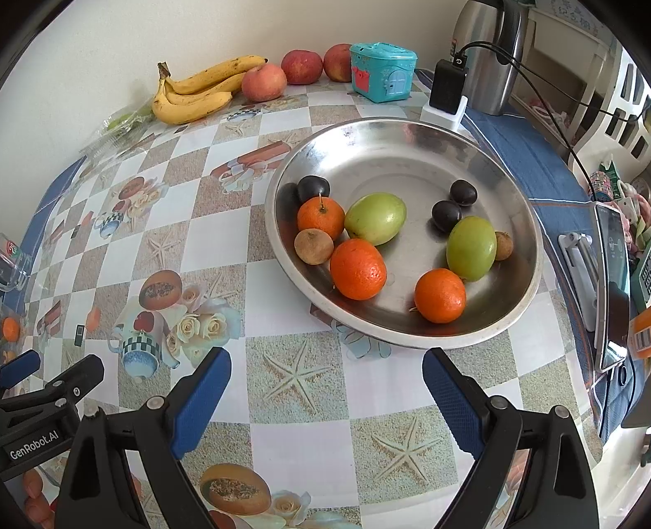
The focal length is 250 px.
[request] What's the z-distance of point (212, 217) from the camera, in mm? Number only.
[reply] 226
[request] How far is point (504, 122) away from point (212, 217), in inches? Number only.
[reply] 18.5
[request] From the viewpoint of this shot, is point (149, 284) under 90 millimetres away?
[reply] no
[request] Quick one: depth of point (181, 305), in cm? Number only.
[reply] 18.3
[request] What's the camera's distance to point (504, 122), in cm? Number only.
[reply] 30.5
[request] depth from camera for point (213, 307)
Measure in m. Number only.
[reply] 0.181
